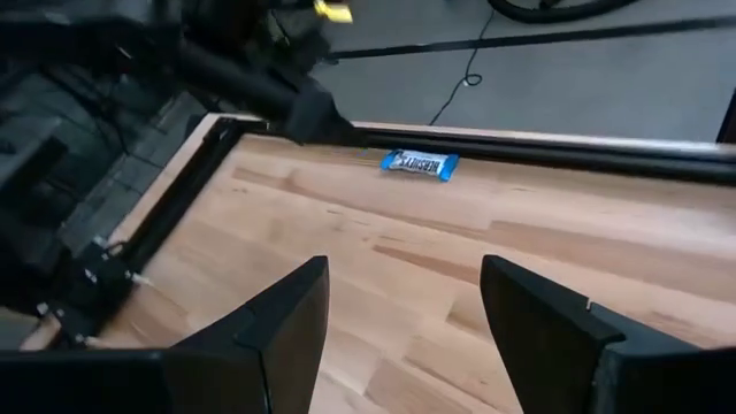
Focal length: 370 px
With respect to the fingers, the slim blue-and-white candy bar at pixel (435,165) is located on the right.
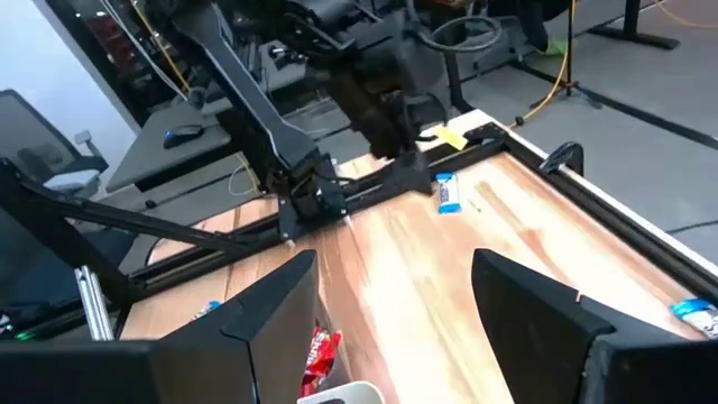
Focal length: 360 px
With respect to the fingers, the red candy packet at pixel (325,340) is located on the left.
